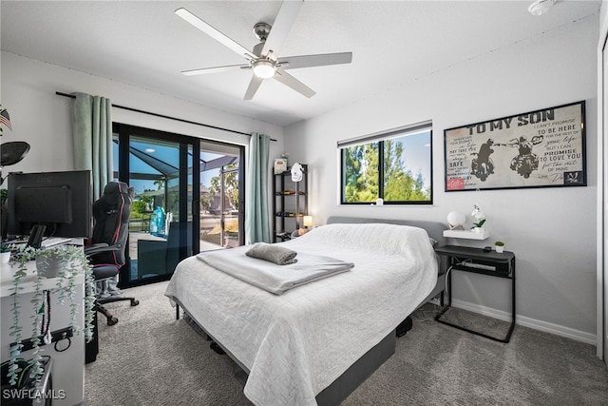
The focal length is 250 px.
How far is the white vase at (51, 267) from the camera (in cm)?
121.3
